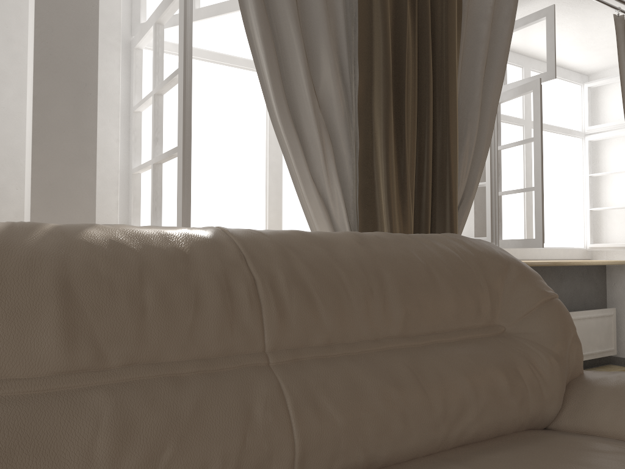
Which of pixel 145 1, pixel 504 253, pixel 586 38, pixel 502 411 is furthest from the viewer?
pixel 586 38

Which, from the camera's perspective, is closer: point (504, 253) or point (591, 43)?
point (504, 253)

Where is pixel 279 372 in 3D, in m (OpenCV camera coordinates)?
(-0.06, 0.23, 0.91)

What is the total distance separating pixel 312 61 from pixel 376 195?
0.54m

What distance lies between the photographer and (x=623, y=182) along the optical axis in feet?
13.6

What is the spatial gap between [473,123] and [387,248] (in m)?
1.35

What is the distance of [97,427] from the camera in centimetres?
71

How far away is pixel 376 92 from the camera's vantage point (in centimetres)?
197

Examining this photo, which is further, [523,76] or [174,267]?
[523,76]

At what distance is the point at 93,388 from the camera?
29.8 inches

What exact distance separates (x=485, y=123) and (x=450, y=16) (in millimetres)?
502

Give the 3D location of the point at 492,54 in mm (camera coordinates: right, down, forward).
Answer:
(832, -832, 2497)

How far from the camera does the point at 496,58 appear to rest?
2.48m

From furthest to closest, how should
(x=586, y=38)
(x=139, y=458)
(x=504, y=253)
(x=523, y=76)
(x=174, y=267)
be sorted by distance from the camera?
(x=523, y=76), (x=586, y=38), (x=504, y=253), (x=174, y=267), (x=139, y=458)

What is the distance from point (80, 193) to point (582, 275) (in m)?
3.62

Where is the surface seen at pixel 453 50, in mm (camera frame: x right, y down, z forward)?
(569, -741, 2188)

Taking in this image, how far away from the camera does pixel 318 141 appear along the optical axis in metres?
1.91

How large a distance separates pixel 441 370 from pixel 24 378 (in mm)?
723

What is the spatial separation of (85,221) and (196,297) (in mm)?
1122

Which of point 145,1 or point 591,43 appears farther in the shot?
point 591,43

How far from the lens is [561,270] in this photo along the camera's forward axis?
392 cm

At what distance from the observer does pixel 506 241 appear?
3121 mm

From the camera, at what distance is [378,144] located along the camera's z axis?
6.45ft
